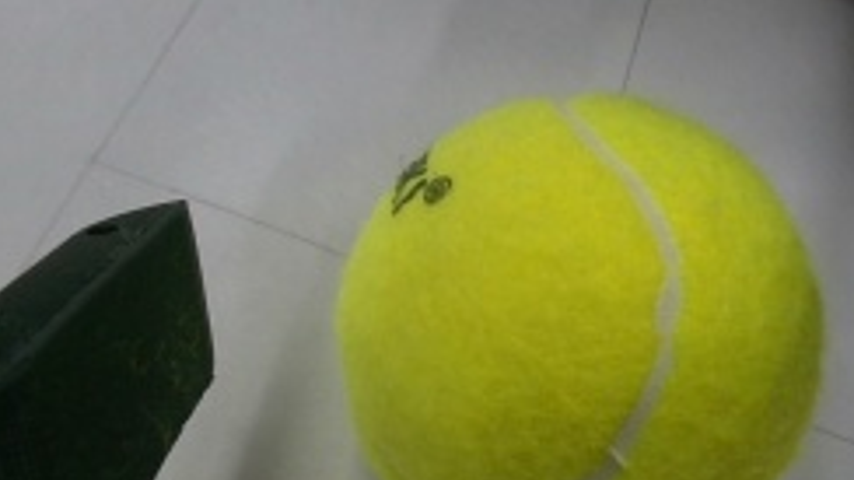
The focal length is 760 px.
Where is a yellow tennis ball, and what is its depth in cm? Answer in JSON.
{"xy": [579, 334], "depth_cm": 7.9}
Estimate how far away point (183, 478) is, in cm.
12.2
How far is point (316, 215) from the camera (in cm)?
14.6
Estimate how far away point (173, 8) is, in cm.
15.8
